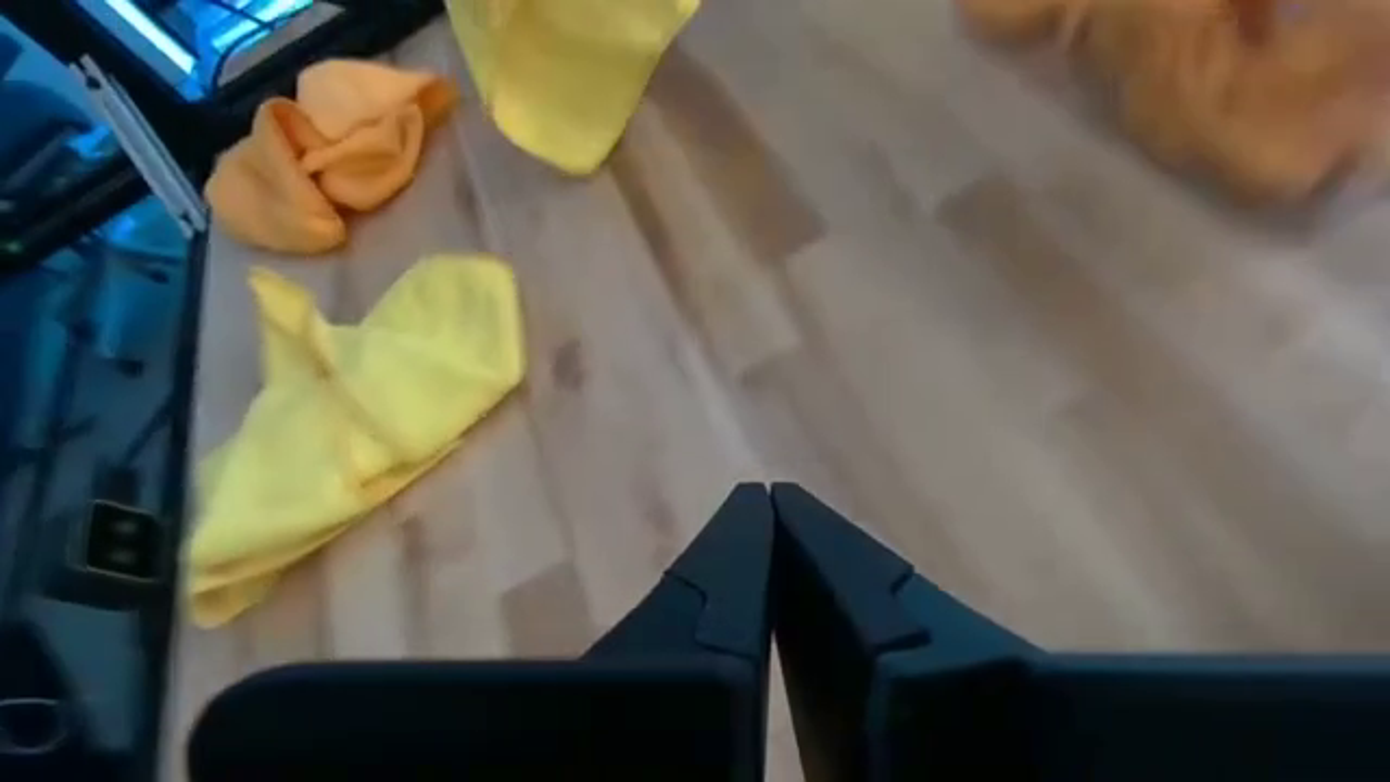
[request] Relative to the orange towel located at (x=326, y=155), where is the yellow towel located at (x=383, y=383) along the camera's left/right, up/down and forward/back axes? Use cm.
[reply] Right: 8.9 cm, then down: 15.9 cm, then back: 10.5 cm.
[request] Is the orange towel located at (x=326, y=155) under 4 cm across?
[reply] No.
